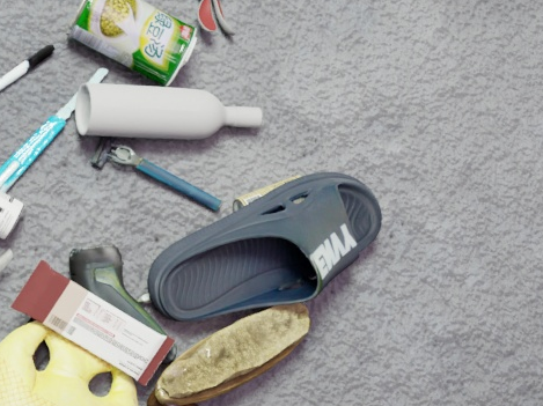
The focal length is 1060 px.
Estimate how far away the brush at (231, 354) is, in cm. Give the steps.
Opposite edges: (153, 398), (309, 313)
Real size across the view: about 18.0 cm
Apparent size = sqrt((309 - 153)^2 + (398 - 313)^2) = 178 px
Depth = focal length * real size / apparent size = 1060 * 18.0 / 178 = 107.2 cm
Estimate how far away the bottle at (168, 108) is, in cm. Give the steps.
Opposite edges: (75, 109), (263, 118)
Real size across the view: about 19.5 cm
Apparent size = sqrt((263 - 75)^2 + (118 - 109)^2) = 188 px
Depth = focal length * real size / apparent size = 1060 * 19.5 / 188 = 109.9 cm
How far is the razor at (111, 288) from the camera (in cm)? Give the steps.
Opposite edges: (70, 252), (176, 349)
Real size across the view: about 14.4 cm
Apparent size = sqrt((176 - 70)^2 + (349 - 252)^2) = 144 px
Depth = focal length * real size / apparent size = 1060 * 14.4 / 144 = 106.0 cm
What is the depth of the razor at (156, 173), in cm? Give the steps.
Opposite edges: (94, 153), (221, 201)
Real size across the view: about 14.2 cm
Apparent size = sqrt((221 - 94)^2 + (201 - 153)^2) = 136 px
Depth = focal length * real size / apparent size = 1060 * 14.2 / 136 = 110.7 cm
